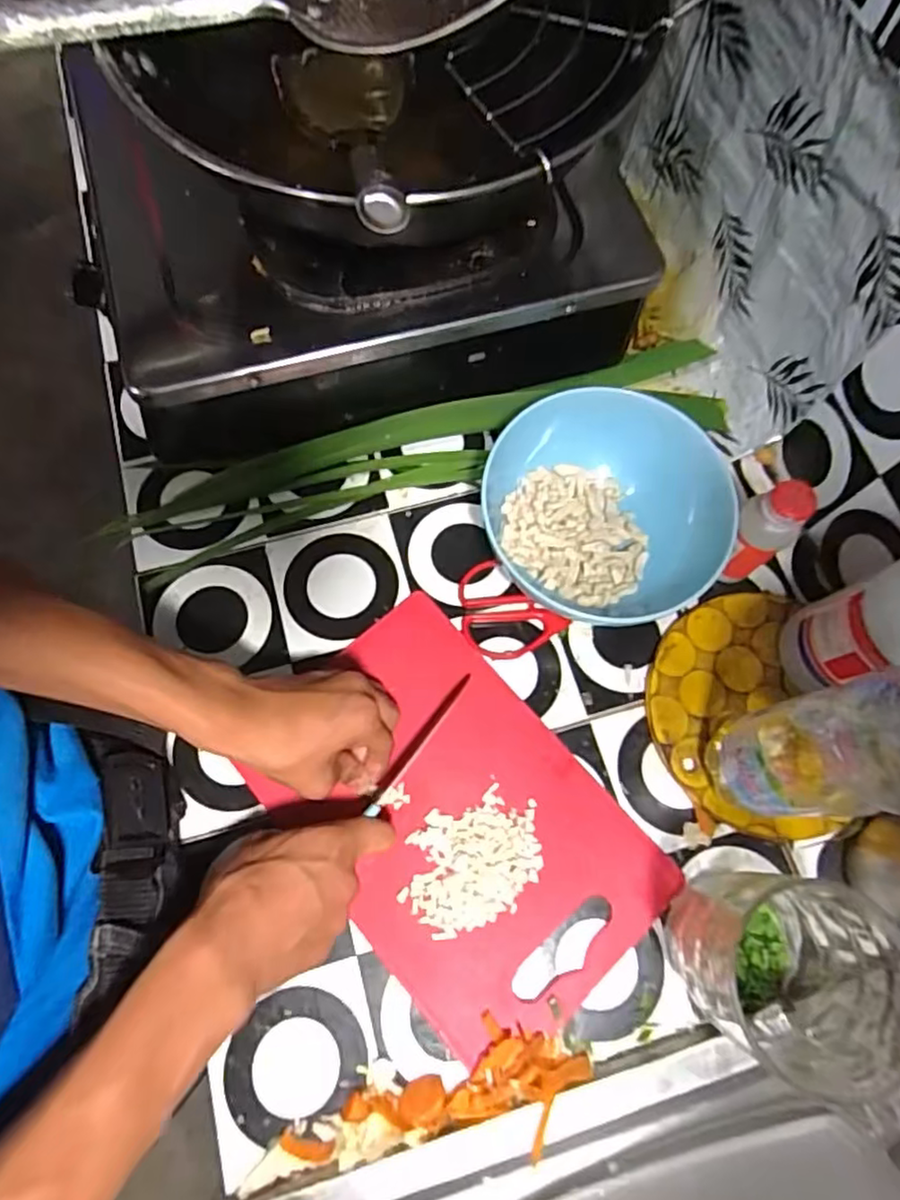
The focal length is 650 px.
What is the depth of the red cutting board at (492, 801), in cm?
43.5
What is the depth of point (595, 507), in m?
0.43
